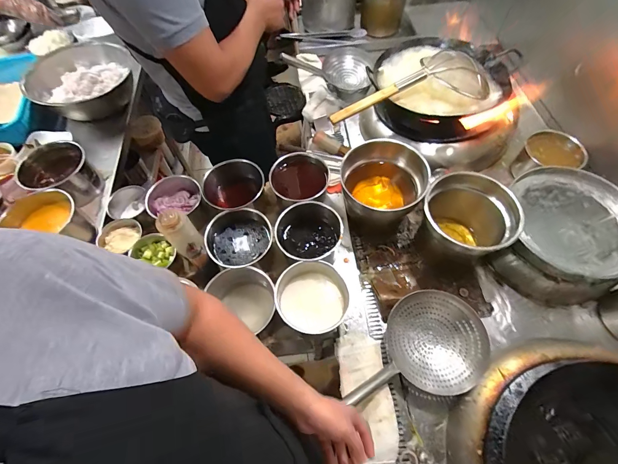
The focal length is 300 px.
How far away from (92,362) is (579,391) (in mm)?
762

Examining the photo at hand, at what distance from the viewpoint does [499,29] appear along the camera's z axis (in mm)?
1339

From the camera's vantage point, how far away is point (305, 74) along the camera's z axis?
121.9cm

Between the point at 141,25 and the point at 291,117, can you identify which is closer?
the point at 141,25

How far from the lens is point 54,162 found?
84.3 centimetres

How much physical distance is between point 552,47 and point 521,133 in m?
0.643

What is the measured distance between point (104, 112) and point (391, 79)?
1021 millimetres

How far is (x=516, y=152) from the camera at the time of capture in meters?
1.021

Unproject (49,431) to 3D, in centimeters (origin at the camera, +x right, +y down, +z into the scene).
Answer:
(-14.2, 10.9, 16.6)

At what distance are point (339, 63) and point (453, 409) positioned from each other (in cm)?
123.7

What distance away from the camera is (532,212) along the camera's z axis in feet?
2.583

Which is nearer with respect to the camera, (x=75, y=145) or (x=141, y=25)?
(x=141, y=25)

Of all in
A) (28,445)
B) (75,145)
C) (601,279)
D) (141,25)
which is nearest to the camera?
(28,445)

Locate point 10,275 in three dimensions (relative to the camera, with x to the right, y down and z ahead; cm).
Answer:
(-18.9, 2.7, 19.2)

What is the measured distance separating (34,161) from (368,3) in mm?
1294

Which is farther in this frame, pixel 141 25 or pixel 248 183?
pixel 248 183

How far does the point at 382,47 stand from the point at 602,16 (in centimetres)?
87.6

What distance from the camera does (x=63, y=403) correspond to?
17.8cm

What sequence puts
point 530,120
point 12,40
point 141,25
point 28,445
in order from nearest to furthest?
point 28,445, point 141,25, point 530,120, point 12,40

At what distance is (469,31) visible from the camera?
3.491 feet

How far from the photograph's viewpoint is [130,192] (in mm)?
890

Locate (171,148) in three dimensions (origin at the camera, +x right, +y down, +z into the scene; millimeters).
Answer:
(-736, -445, 1618)

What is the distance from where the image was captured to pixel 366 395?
0.640 m
